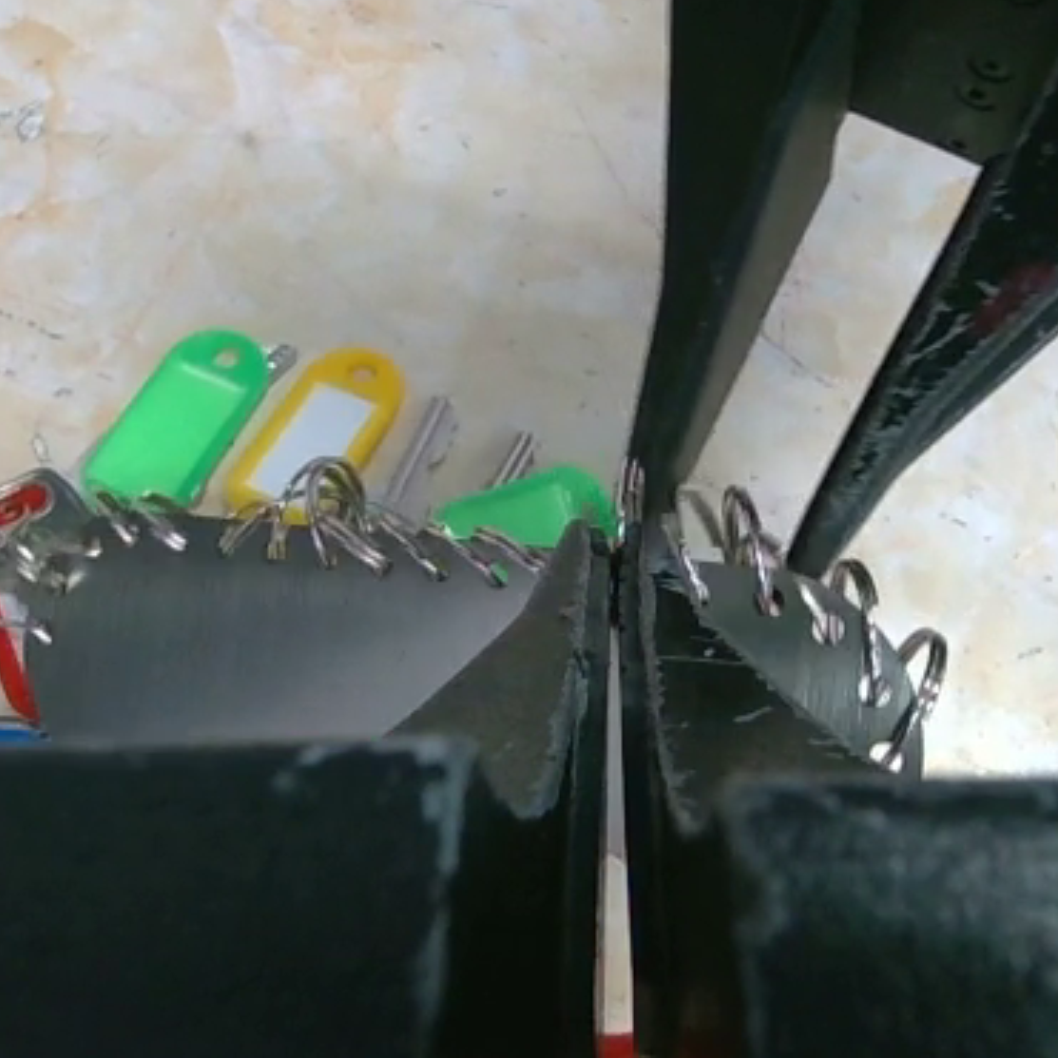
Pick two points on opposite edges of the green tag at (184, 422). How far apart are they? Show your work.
Actual size ~ 2.2 cm
Endpoints: (137, 391), (225, 449)
Size in the image = sqrt((225 - 137)**2 + (449 - 391)**2) = 105 px
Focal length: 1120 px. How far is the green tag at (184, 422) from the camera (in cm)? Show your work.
Distance = focal length * actual size / size in the image = 1120 * 2.2 / 105 = 23.5 cm
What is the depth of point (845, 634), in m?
0.153
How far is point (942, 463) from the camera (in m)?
0.258
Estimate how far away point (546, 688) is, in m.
0.091
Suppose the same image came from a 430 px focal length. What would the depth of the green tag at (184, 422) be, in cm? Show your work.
Distance = focal length * actual size / size in the image = 430 * 2.2 / 105 = 9.0 cm
